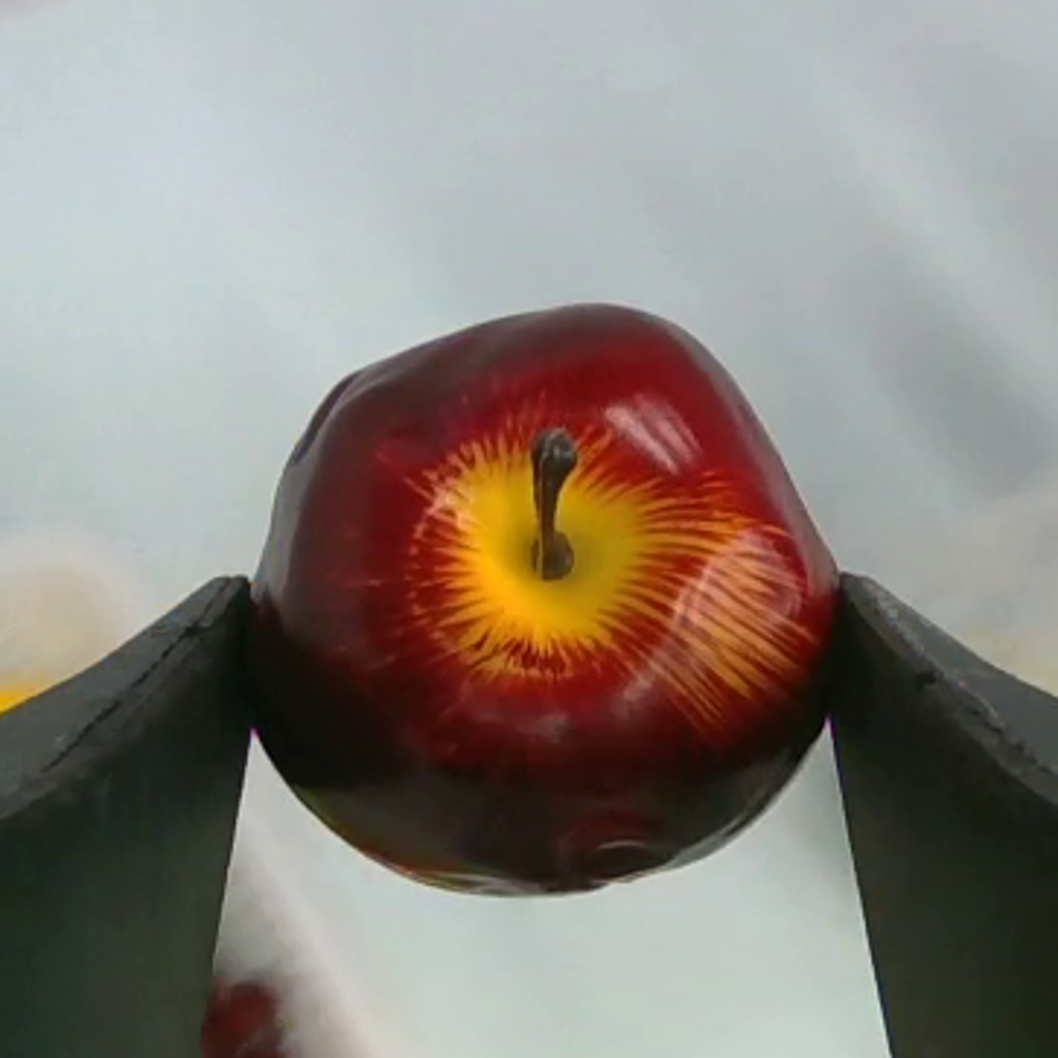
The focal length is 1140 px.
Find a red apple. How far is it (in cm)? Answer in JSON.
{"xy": [546, 578], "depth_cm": 11.6}
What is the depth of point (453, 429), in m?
0.121
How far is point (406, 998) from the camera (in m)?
0.433
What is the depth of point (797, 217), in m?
0.576
